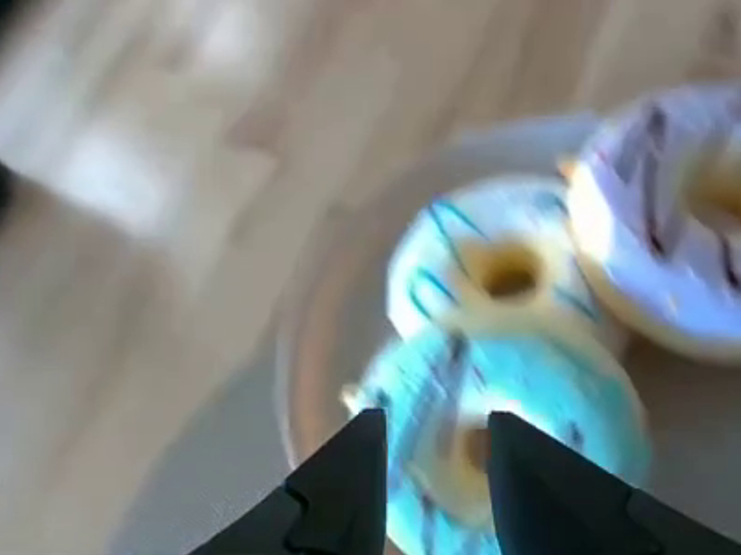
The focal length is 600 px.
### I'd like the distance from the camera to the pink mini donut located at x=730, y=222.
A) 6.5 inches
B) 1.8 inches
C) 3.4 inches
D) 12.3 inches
A

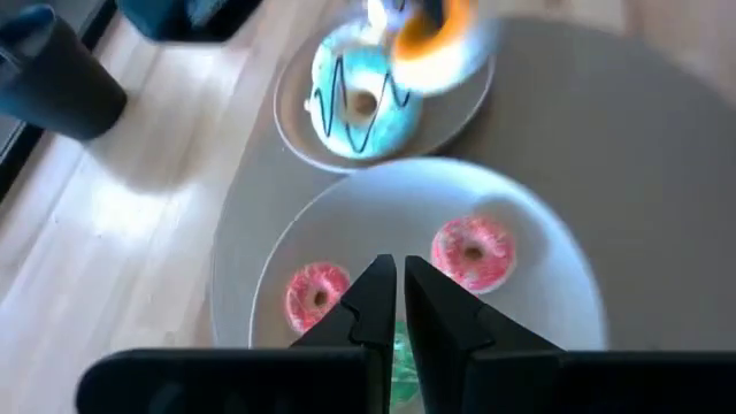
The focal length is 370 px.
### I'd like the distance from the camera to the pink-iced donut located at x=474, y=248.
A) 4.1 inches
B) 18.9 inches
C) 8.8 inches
C

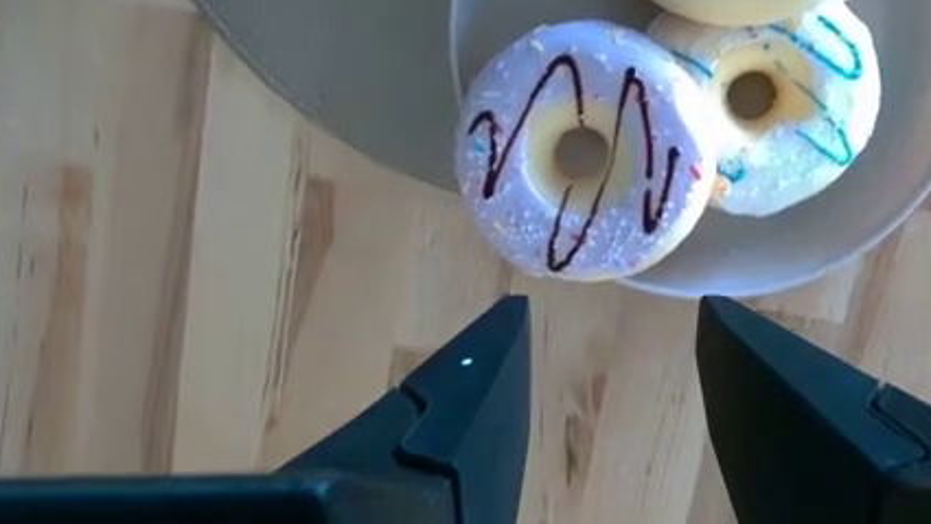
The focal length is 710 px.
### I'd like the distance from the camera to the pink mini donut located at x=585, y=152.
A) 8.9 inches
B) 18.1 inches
A

